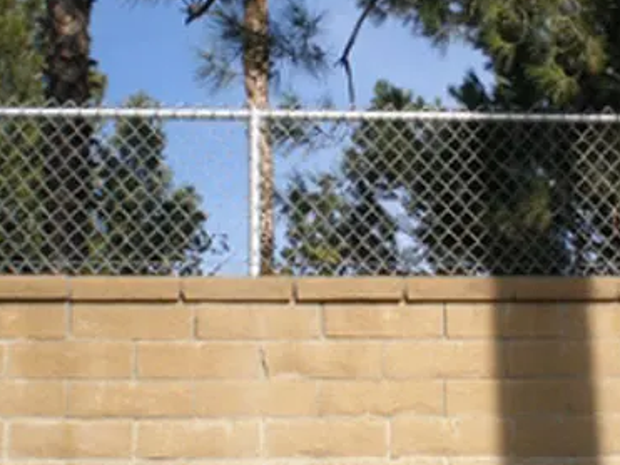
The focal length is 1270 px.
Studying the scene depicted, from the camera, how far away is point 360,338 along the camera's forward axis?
16.8ft

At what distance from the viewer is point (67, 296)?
16.9 ft

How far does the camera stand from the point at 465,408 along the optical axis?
16.6 ft

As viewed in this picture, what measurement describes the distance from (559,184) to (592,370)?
87cm

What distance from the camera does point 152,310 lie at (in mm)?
5156

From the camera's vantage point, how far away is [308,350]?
16.8ft

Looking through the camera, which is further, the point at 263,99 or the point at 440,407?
the point at 263,99

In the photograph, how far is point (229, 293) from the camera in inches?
203

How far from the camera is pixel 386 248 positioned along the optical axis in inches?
211

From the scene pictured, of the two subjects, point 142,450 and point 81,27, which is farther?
point 81,27

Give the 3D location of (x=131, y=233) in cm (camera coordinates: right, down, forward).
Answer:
(-73, 0, 533)

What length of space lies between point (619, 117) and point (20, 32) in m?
15.1

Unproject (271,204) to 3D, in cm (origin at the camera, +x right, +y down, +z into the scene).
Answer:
(-16, -12, 531)

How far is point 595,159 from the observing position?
557 centimetres

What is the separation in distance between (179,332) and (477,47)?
3186mm

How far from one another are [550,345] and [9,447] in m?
2.15

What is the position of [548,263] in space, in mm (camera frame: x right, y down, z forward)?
(1047, 138, 5510)

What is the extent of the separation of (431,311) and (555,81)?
228 cm

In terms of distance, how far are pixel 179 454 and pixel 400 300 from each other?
1.05 metres

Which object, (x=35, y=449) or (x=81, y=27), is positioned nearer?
(x=35, y=449)

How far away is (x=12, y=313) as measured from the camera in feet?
17.0
